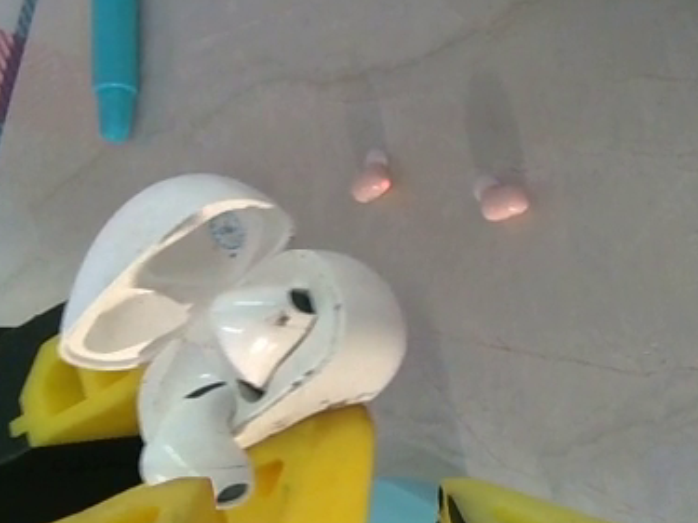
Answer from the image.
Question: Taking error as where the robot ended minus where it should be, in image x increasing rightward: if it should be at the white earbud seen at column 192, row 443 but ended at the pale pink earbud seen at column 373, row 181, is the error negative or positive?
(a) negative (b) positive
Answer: b

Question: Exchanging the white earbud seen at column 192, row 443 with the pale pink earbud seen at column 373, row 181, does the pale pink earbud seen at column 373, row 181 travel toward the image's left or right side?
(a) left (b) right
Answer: a

